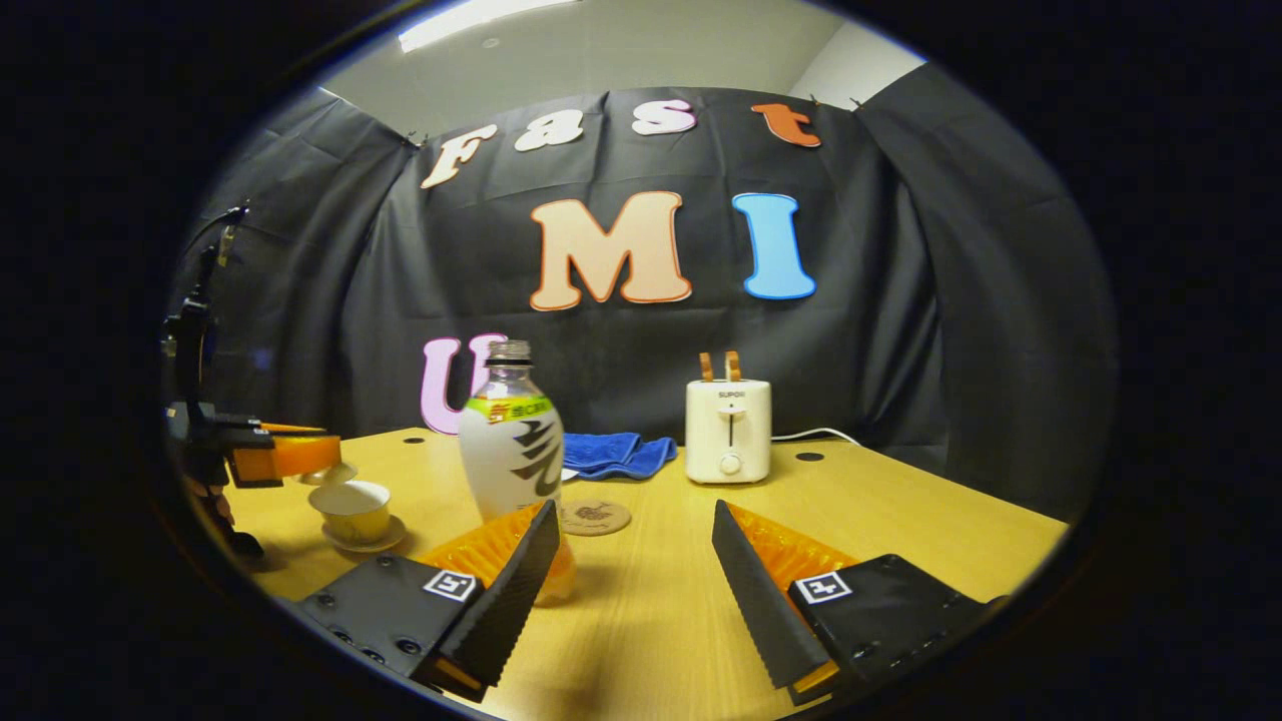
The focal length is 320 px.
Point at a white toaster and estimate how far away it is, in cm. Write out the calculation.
Position in the image: (728, 431)
Endpoints: (685, 417), (771, 417)
Size in pixels = 771 − 685 = 86 px
True size ≈ 12.0 cm
Depth = focal length × true size ÷ size in pixels = 320 × 12.0 ÷ 86 = 44.7 cm
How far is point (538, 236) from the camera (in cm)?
67.6
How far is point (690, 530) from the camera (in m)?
0.288
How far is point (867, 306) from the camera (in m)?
0.592
